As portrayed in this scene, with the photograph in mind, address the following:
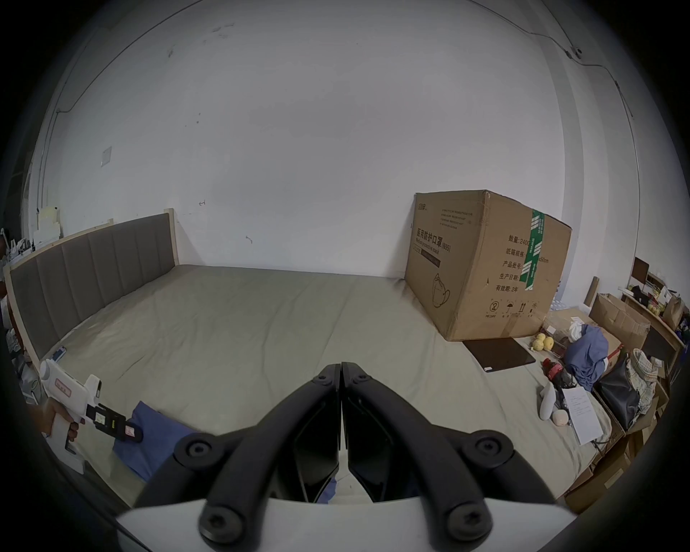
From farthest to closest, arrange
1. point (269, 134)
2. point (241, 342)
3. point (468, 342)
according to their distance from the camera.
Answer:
point (269, 134) → point (468, 342) → point (241, 342)

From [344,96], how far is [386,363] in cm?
125.4

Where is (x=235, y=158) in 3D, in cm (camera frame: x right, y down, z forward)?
(-61.7, -66.9, 92.4)

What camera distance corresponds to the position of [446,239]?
0.692m

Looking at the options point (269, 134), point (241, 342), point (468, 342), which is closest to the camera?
point (241, 342)

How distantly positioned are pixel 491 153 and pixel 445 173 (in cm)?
39.6

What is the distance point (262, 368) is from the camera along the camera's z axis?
0.450m

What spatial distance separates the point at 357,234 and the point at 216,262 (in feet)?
2.930

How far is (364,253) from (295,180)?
21.69 inches

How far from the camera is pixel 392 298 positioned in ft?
2.947

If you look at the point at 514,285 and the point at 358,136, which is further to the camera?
the point at 358,136

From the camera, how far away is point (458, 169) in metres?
0.969

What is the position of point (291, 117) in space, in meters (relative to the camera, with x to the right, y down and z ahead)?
(-0.291, -0.859, 0.860)

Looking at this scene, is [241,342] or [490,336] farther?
[490,336]

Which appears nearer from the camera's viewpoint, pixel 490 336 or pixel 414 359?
pixel 414 359

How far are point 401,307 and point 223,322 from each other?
682mm

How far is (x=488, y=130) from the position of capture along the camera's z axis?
0.856m

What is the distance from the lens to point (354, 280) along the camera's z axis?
3.524 feet

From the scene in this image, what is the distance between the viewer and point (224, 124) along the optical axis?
0.839 m

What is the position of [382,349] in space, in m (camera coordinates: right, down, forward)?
(0.109, 0.214, 0.569)

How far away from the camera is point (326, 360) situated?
50.8 centimetres

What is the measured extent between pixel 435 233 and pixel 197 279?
1188 millimetres

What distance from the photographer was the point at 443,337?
64.0cm
